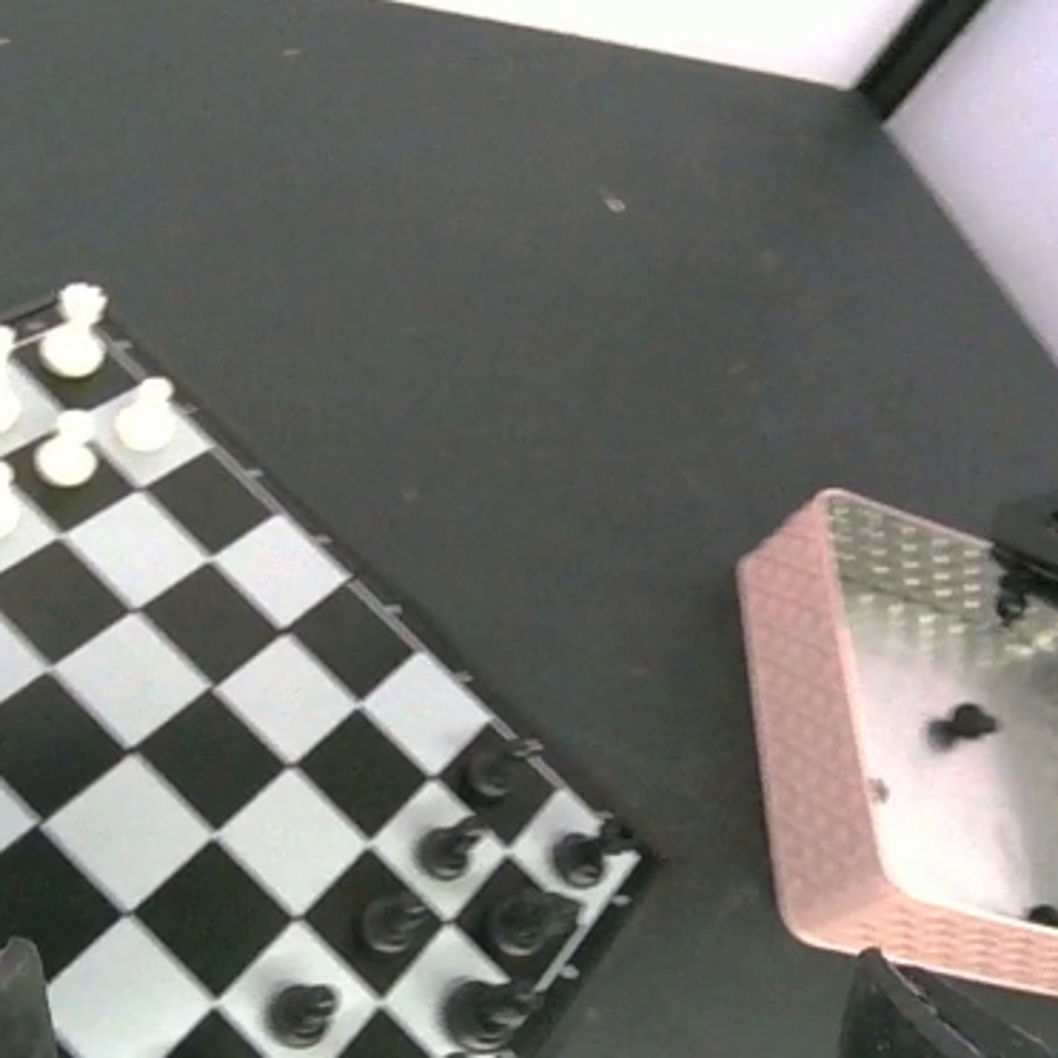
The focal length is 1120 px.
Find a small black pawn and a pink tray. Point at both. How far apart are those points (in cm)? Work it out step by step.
Small black pawn: pixel (486, 1013), depth ≈ 29.3 cm
Pink tray: pixel (916, 851), depth ≈ 42.8 cm
Difference in the image plane ≈ 17.1 cm
Depth difference = 42.8 - 29.3 = 13.5 cm
Straight-line distance = sqrt(difference in the image plane^2 + depth difference^2) = sqrt(17.1^2 + 13.5^2) = 21.8 cm
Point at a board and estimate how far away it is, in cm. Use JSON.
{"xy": [144, 737], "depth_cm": 30.6}
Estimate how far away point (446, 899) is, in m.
0.319
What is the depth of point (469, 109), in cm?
56.7
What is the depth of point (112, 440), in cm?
35.2
